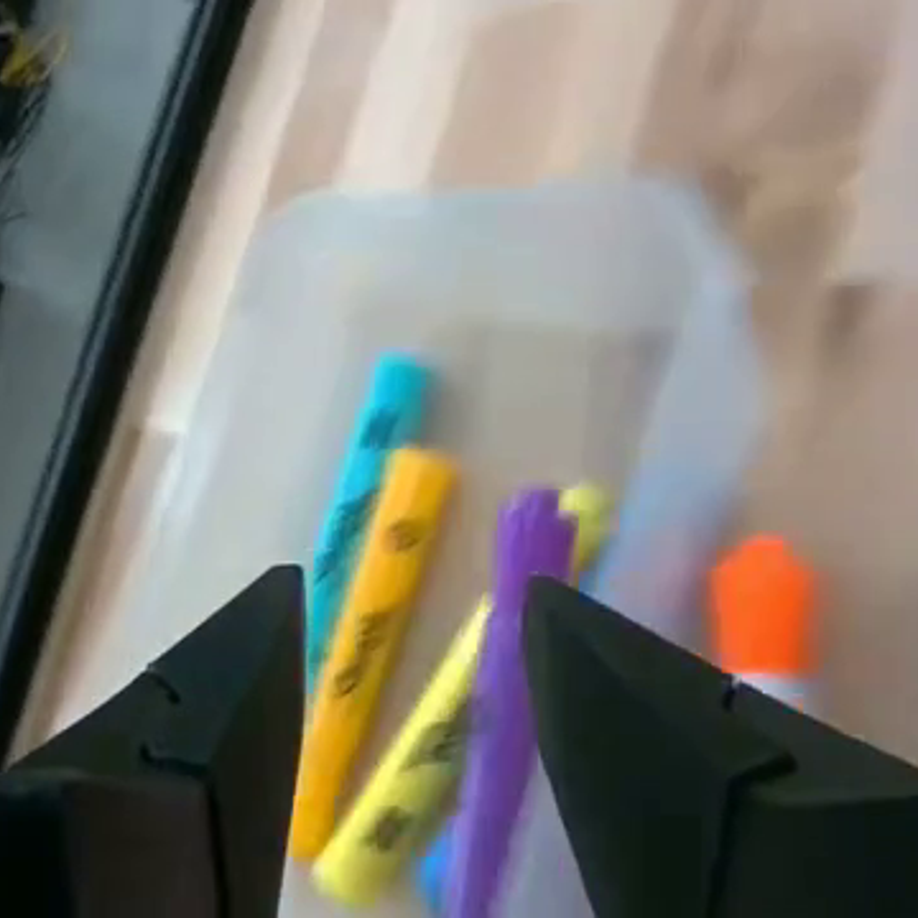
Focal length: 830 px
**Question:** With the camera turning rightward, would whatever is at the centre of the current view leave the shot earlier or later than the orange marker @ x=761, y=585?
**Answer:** earlier

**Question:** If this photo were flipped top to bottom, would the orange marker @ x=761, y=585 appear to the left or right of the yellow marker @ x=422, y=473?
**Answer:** right

